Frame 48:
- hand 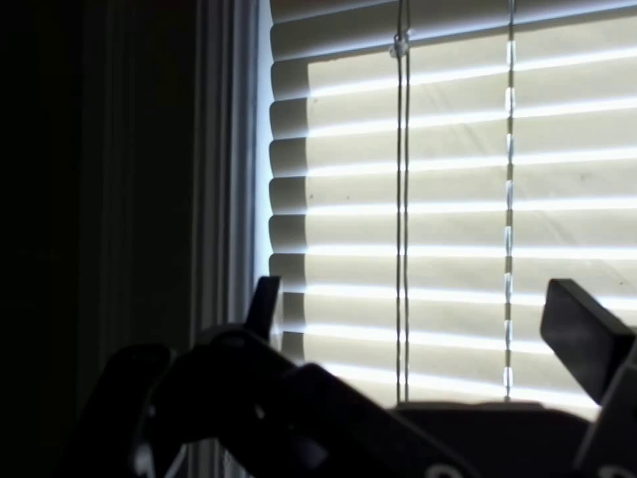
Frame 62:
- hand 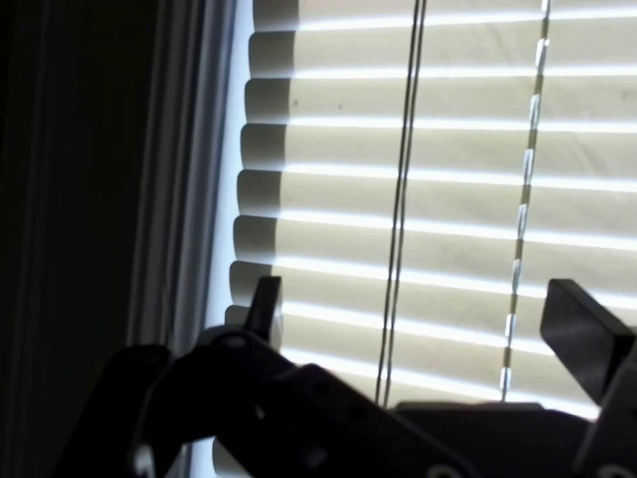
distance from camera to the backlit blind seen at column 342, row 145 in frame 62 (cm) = 21.8
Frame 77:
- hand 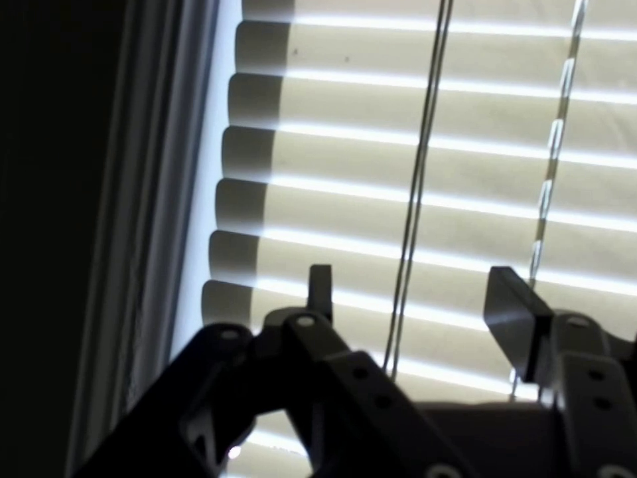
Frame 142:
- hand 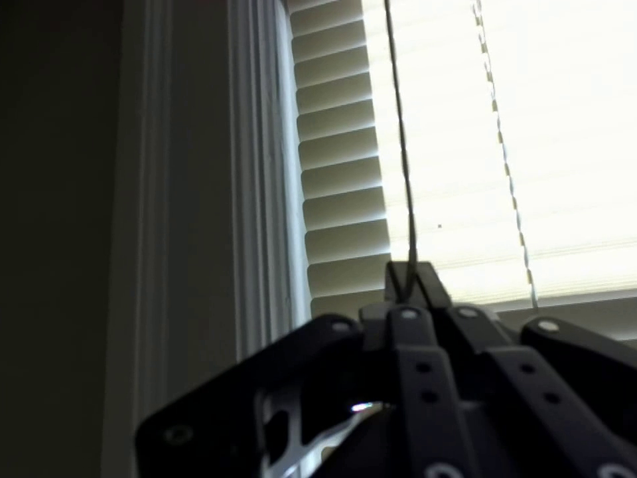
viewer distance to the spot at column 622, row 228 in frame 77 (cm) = 16.9
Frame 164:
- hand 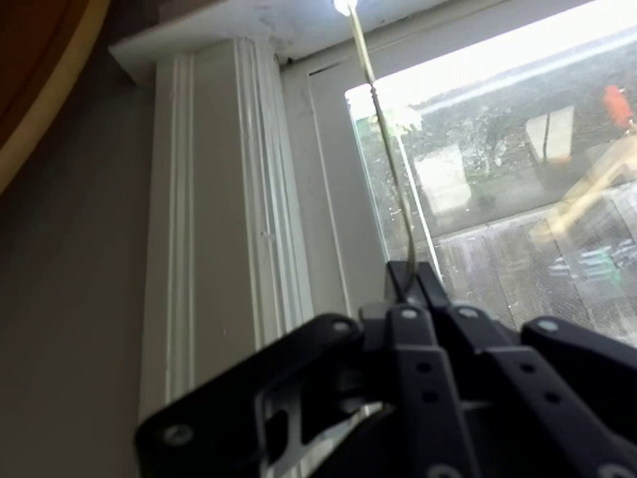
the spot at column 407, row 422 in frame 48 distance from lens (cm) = 8.1
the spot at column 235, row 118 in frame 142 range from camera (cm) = 31.3
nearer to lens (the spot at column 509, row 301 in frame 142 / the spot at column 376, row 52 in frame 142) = spot at column 509, row 301 in frame 142
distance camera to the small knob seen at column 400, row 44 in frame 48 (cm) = 24.5
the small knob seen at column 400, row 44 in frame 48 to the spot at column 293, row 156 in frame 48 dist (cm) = 8.0
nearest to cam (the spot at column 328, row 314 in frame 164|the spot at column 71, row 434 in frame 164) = spot at column 328, row 314 in frame 164
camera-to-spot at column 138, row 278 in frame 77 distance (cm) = 19.6
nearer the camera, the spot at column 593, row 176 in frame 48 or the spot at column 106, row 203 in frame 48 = spot at column 593, row 176 in frame 48
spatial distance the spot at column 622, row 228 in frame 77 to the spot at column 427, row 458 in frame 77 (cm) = 13.8
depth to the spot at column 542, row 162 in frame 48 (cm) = 22.0
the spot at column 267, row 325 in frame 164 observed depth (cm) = 31.0
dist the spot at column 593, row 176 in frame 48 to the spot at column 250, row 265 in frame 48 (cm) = 17.7
